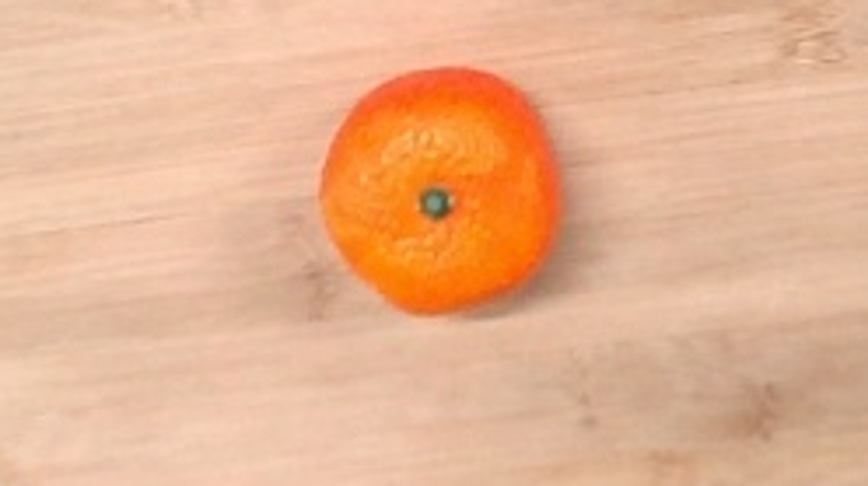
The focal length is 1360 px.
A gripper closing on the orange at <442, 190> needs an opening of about 6.4 centimeters.
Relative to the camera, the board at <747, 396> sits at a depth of 42.7 centimeters.
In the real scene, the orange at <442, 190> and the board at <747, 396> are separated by 13.1 centimeters, point to point.
